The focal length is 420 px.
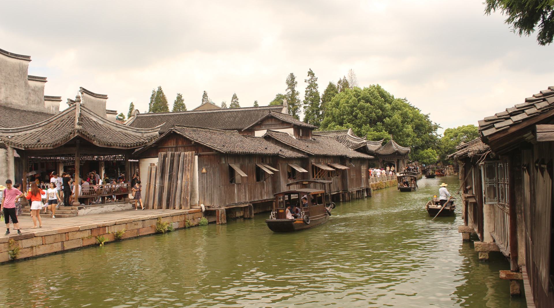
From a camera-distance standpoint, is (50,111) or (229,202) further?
(50,111)

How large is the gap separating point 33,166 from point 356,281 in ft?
61.6

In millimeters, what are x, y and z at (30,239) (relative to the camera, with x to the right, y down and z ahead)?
(-7418, 2577, 12547)

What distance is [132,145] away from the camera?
19109 mm

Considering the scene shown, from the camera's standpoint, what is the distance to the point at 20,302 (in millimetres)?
8922

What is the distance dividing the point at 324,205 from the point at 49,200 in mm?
11637

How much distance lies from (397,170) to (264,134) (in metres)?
29.3

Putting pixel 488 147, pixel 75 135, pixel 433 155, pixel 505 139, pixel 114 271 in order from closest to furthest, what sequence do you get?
pixel 505 139
pixel 488 147
pixel 114 271
pixel 75 135
pixel 433 155

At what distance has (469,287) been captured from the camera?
881 cm

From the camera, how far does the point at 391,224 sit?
18.1 m

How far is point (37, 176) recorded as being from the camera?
21219 mm

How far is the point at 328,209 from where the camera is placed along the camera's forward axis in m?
20.5

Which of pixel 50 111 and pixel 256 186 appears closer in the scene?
pixel 256 186

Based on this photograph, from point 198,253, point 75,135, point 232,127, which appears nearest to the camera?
point 198,253

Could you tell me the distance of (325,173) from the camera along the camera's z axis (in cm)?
2939

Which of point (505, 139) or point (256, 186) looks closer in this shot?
point (505, 139)

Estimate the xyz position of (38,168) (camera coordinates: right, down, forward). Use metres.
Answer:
(-12.39, 0.73, 21.67)

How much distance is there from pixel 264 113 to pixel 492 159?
107 ft

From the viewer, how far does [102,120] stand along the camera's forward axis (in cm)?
1989

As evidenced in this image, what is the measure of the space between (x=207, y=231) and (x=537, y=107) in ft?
48.0

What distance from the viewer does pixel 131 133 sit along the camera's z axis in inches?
801

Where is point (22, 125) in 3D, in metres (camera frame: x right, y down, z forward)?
(-13.37, -1.49, 21.88)

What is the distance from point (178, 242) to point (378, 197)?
21.2m
